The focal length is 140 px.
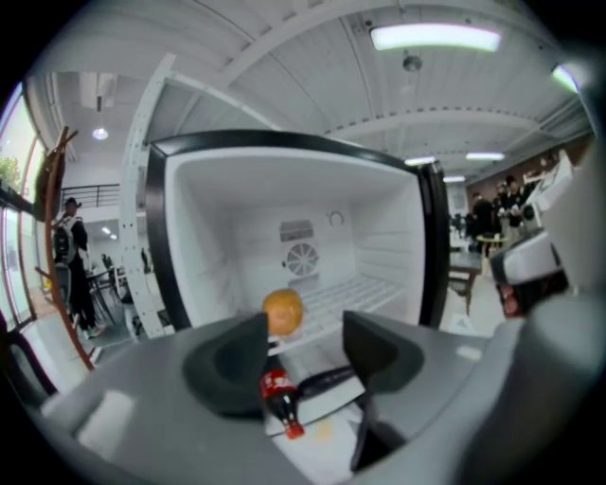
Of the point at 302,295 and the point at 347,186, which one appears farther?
the point at 302,295

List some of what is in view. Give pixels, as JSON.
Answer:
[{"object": "bottle", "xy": [277, 398]}]

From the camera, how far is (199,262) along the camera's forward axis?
0.419ft

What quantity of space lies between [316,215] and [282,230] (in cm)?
10.0

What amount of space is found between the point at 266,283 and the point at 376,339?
11.89 inches

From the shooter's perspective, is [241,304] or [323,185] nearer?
[323,185]

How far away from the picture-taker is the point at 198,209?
13.8 centimetres

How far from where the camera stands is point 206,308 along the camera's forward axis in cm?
12.2

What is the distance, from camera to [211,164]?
108 mm

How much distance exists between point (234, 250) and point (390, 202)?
36.2cm

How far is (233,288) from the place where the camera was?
0.28m

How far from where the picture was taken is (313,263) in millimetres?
363

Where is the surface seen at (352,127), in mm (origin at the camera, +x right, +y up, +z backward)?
(815, 1926, -1943)

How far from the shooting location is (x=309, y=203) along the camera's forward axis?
350mm

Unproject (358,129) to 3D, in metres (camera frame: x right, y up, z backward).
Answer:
(0.894, 1.860, -1.904)

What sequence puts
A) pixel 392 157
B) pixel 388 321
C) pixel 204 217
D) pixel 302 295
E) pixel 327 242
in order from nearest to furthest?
1. pixel 388 321
2. pixel 204 217
3. pixel 392 157
4. pixel 302 295
5. pixel 327 242

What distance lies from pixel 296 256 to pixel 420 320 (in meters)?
0.34

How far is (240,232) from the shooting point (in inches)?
11.87
